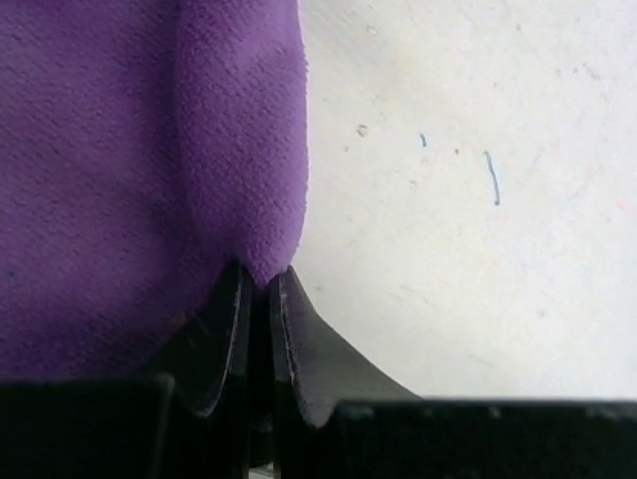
From the spot at (367, 143), how far is the spot at (148, 218) (mm)?
=> Straight line: 97 millimetres.
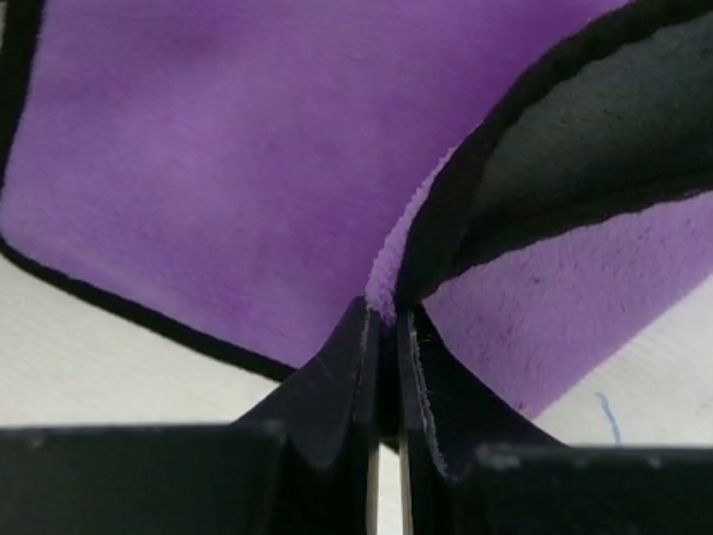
From the spot at (662, 453), how far is the spot at (415, 419) (mm)?
=> Straight line: 52 millimetres.
